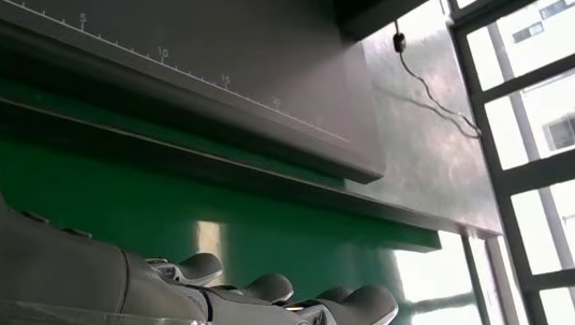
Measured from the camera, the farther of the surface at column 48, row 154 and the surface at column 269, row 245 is the surface at column 269, row 245.
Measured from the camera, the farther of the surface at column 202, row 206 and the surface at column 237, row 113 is the surface at column 202, row 206.
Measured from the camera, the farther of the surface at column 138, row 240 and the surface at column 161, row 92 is the surface at column 138, row 240.
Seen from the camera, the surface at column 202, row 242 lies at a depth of 0.382 m.
